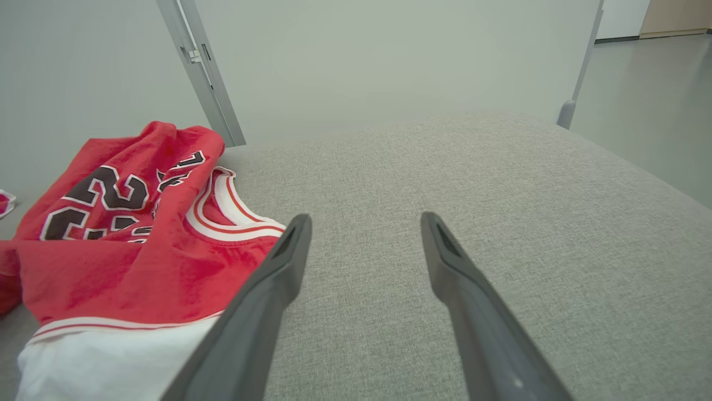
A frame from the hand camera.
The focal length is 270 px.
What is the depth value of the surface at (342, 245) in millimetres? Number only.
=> 237
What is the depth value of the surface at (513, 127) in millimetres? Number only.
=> 405
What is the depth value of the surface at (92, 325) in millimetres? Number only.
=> 168
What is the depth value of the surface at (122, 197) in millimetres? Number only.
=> 271
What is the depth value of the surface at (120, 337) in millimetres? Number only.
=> 158
